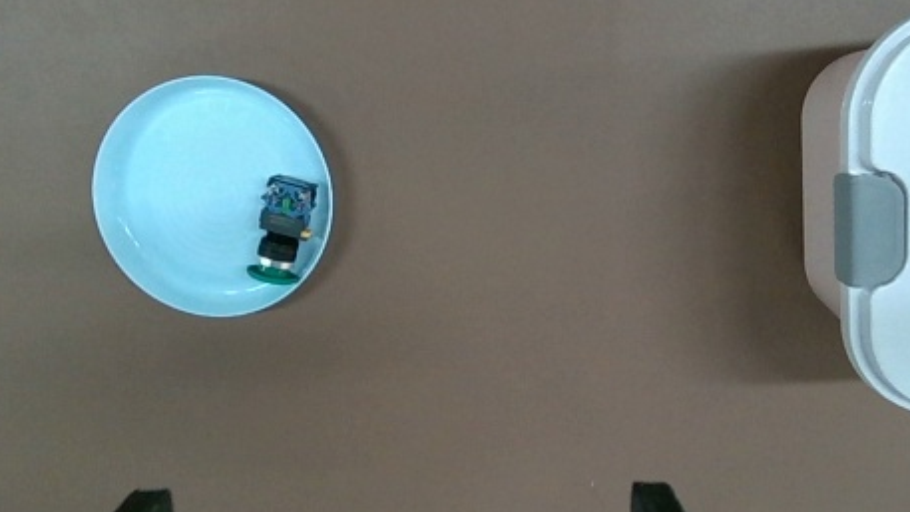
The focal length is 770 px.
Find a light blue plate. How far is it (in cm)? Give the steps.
Location: (186, 160)
Edges: (212, 76), (212, 315)
Span in pixels = 315 - 76 = 239 px
True span ≈ 18.3 cm
Depth = focal length * true span / span in pixels = 770 * 18.3 / 239 = 59.0 cm
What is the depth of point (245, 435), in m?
0.631
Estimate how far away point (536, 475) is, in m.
0.623
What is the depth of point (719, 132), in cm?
57.2
